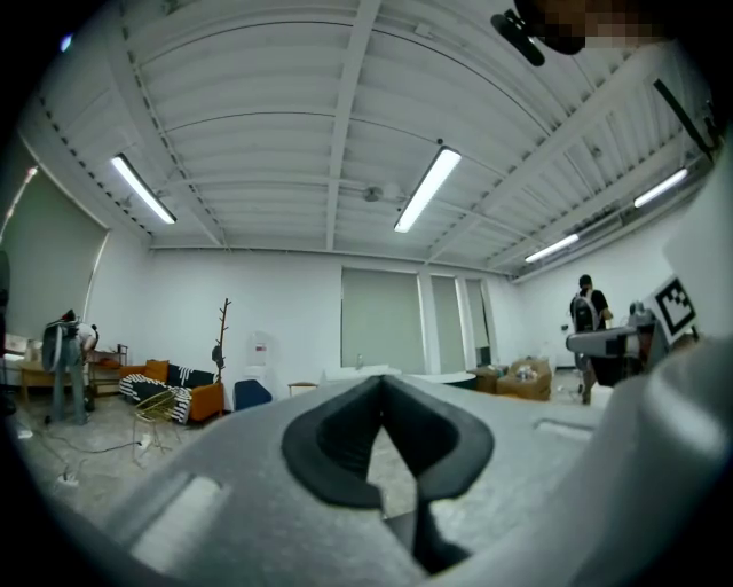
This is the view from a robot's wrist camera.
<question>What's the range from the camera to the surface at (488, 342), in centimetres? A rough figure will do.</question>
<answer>369 cm.</answer>
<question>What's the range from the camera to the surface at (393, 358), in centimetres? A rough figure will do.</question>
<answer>292 cm.</answer>
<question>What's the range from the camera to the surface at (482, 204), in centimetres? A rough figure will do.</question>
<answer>200 cm.</answer>
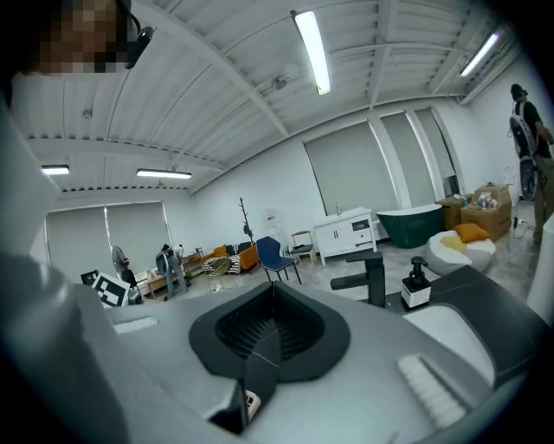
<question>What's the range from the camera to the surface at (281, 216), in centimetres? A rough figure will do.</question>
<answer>305 cm.</answer>
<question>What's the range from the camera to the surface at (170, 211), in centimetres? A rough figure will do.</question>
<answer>358 cm.</answer>
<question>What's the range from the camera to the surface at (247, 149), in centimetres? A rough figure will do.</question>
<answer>296 cm.</answer>
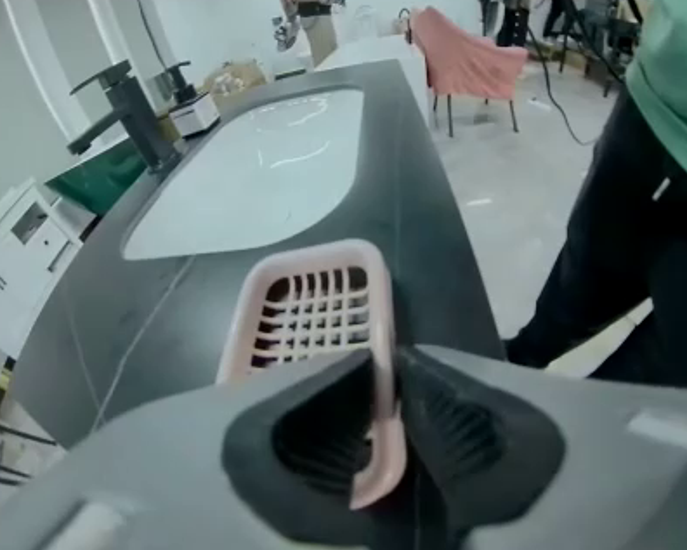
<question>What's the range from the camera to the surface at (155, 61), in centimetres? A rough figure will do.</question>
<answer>251 cm.</answer>
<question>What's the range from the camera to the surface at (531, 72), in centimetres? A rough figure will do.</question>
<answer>210 cm.</answer>
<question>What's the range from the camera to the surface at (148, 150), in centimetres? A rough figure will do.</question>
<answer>35 cm.</answer>
